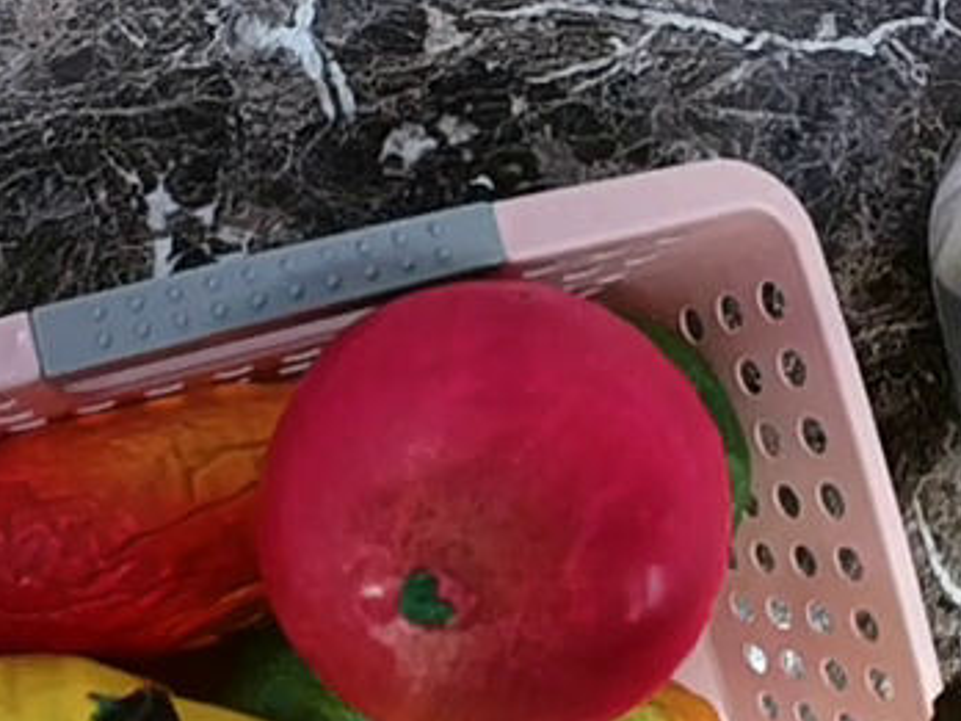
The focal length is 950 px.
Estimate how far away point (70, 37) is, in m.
0.223
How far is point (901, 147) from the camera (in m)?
0.312
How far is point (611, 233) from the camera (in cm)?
17.0
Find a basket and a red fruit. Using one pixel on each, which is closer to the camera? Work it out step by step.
Basket: pixel (818, 667), depth ≈ 20.2 cm
Red fruit: pixel (498, 479), depth ≈ 11.9 cm
Comparison: 11.9 < 20.2
Closer: red fruit
